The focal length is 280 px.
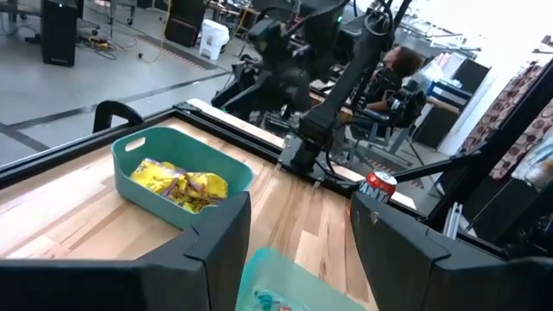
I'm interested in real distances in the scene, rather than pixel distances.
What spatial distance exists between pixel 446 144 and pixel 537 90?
4124 mm

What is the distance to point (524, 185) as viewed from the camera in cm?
235.4

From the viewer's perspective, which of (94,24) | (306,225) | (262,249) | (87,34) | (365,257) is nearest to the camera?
(365,257)

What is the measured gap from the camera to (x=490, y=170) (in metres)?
0.614

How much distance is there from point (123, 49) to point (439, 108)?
458.0 cm

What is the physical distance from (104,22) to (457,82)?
5.567 metres

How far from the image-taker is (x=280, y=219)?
54.3cm

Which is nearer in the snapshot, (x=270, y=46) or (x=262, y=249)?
(x=262, y=249)

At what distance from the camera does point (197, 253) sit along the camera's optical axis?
0.061 m

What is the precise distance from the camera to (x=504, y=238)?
2.079 m

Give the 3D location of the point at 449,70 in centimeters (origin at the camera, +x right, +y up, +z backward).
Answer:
(256.8, 131.0, -415.5)

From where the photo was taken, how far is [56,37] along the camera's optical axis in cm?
271.4

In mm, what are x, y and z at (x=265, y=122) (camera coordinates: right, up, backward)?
(-129, 364, -2871)

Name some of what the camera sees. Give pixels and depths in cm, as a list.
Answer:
- teal bin [130,160]: 46.4 cm

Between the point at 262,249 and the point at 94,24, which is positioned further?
the point at 94,24

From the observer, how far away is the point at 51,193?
39.4 centimetres

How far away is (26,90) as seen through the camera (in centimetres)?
221.5

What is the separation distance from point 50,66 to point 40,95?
0.713 m
